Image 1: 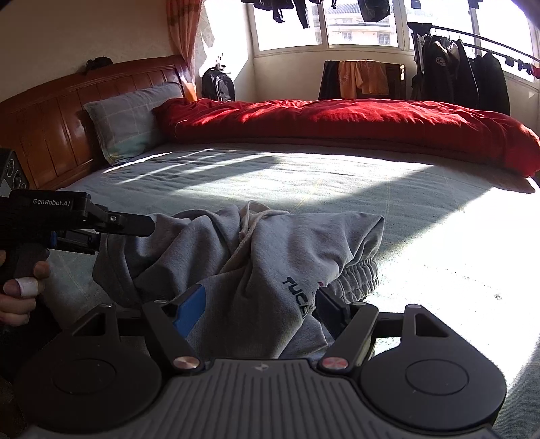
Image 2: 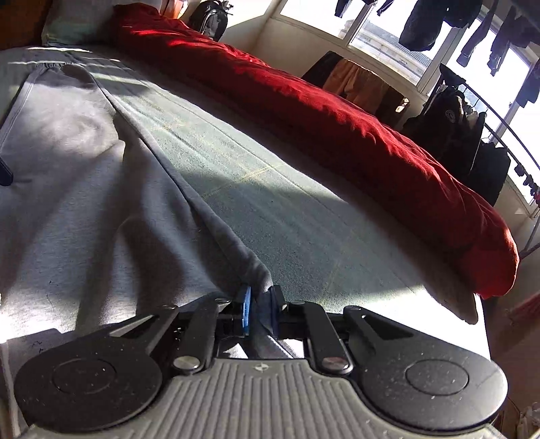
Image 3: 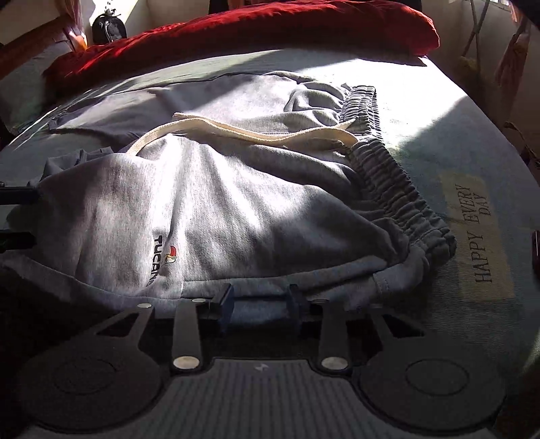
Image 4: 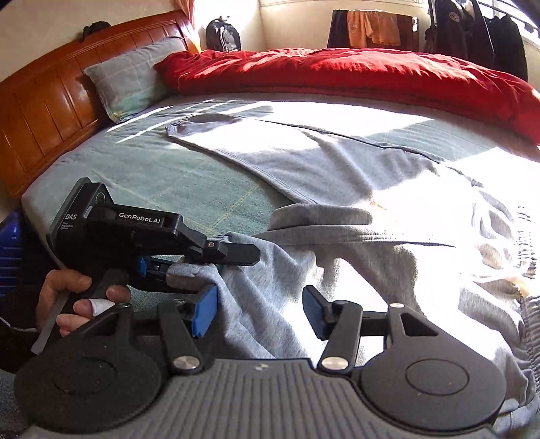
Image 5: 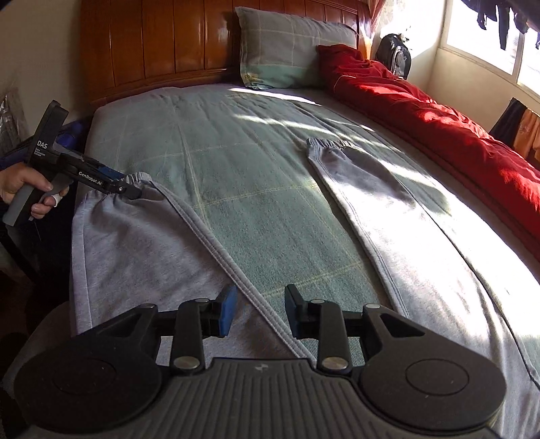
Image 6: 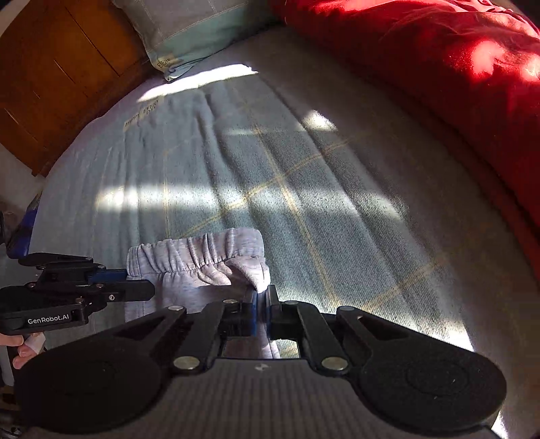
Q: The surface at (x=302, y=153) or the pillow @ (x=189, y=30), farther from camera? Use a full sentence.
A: Comparing the surface at (x=302, y=153) with the pillow @ (x=189, y=30), the object at greater depth is the pillow @ (x=189, y=30).
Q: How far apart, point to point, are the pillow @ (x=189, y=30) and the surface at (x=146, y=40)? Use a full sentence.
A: As the crow flies, the pillow @ (x=189, y=30) to the surface at (x=146, y=40) is 117 mm.
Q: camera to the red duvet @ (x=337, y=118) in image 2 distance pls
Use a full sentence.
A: The z-distance from the camera to the red duvet @ (x=337, y=118) in image 2 is 473 mm.
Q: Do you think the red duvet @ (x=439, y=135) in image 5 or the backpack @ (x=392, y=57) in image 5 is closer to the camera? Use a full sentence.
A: Between the red duvet @ (x=439, y=135) in image 5 and the backpack @ (x=392, y=57) in image 5, the one closer to the camera is the red duvet.
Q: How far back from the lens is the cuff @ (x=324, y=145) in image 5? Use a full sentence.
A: Seen from the camera, the cuff @ (x=324, y=145) in image 5 lies at a depth of 485 mm.
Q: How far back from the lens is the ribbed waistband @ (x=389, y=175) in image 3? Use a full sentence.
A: The camera depth at the ribbed waistband @ (x=389, y=175) in image 3 is 190 mm.
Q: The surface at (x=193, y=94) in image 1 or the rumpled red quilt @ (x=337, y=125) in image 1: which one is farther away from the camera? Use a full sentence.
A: Comparing the surface at (x=193, y=94) in image 1 with the rumpled red quilt @ (x=337, y=125) in image 1, the object at greater depth is the surface at (x=193, y=94) in image 1.
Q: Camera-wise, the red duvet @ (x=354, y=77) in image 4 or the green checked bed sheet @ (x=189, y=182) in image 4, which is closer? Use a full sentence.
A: From the camera's viewpoint, the closer of the red duvet @ (x=354, y=77) in image 4 and the green checked bed sheet @ (x=189, y=182) in image 4 is the green checked bed sheet.
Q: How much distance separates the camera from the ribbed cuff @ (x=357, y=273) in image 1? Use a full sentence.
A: From the look of it, the ribbed cuff @ (x=357, y=273) in image 1 is 233 mm from the camera.
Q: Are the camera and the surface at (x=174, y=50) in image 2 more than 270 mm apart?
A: Yes.
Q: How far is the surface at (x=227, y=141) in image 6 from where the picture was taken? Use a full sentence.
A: The surface at (x=227, y=141) in image 6 sits 310 mm from the camera.
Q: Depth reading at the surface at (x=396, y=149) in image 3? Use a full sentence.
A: The camera depth at the surface at (x=396, y=149) in image 3 is 254 mm.
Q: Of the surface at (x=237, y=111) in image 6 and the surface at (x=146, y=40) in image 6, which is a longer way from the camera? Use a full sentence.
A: Of the two, the surface at (x=237, y=111) in image 6 and the surface at (x=146, y=40) in image 6, the farther is the surface at (x=146, y=40) in image 6.
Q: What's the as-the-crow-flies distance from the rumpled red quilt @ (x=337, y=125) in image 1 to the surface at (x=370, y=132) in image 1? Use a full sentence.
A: A straight line from the rumpled red quilt @ (x=337, y=125) in image 1 to the surface at (x=370, y=132) in image 1 would be 110 mm long.
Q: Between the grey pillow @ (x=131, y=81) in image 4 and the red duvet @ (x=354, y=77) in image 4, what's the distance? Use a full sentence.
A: The red duvet @ (x=354, y=77) in image 4 lies at a distance from the grey pillow @ (x=131, y=81) in image 4 of about 1031 mm.
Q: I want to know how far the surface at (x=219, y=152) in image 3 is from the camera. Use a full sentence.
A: The surface at (x=219, y=152) in image 3 sits 253 mm from the camera.
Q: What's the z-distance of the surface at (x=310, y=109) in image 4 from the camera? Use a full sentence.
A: The picture puts the surface at (x=310, y=109) in image 4 at a depth of 621 mm.
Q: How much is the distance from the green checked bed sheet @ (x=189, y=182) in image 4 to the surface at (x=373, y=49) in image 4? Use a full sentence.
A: The green checked bed sheet @ (x=189, y=182) in image 4 and the surface at (x=373, y=49) in image 4 sit about 971 mm from each other.
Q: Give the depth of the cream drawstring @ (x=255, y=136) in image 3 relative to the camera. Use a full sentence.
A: The cream drawstring @ (x=255, y=136) in image 3 is at a depth of 250 mm.
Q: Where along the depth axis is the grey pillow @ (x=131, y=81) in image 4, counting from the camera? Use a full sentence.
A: The grey pillow @ (x=131, y=81) in image 4 sits 964 mm from the camera.
